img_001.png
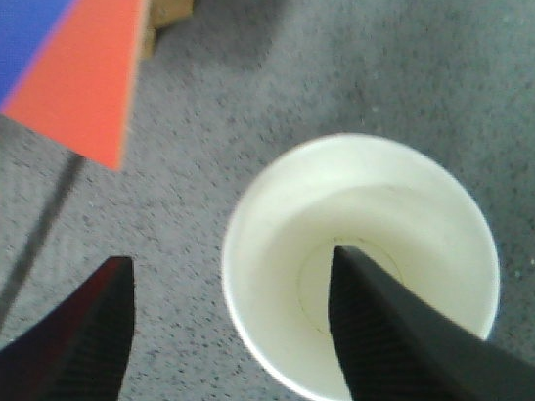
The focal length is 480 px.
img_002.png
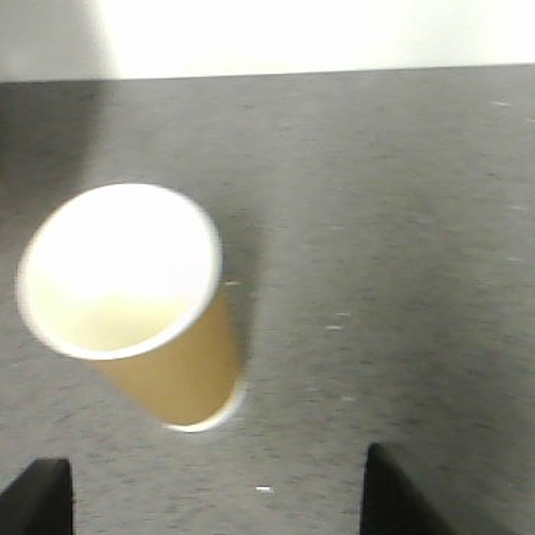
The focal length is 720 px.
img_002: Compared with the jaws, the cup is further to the left in the image.
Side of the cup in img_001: right.
